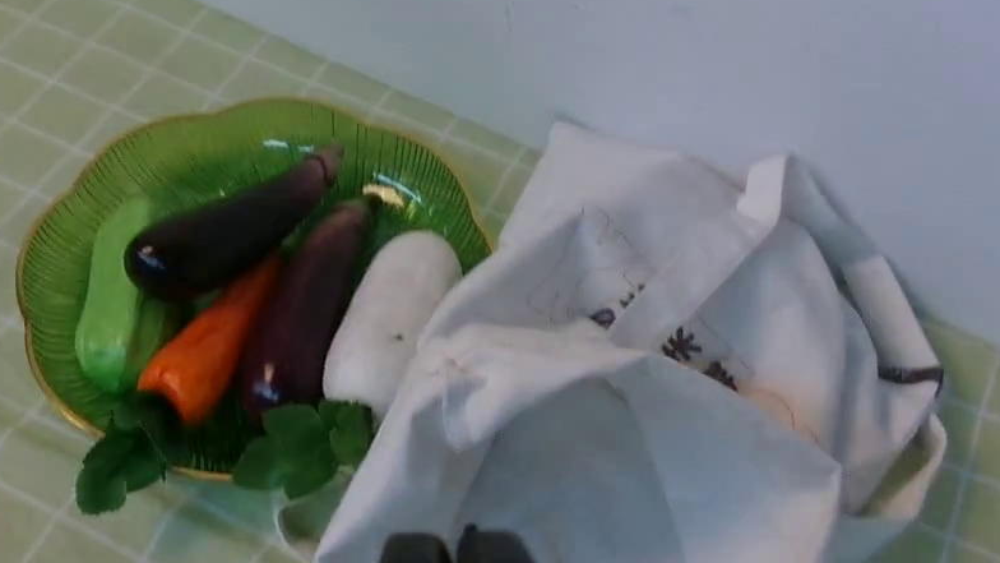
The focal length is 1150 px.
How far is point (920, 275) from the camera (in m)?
0.626
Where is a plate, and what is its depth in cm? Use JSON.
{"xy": [190, 158], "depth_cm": 65.5}
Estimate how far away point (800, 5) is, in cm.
52.6
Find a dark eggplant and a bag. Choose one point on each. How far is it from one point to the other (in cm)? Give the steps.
Dark eggplant: pixel (202, 244), depth ≈ 53.4 cm
Bag: pixel (661, 410), depth ≈ 52.6 cm
Offset across the image ≈ 22.4 cm
Depth offset = 53.4 - 52.6 = 0.8 cm
Straight-line distance = sqrt(offset across the image^2 + depth offset^2) = sqrt(22.4^2 + 0.8^2) = 22.4 cm
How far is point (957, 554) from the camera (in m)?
0.576
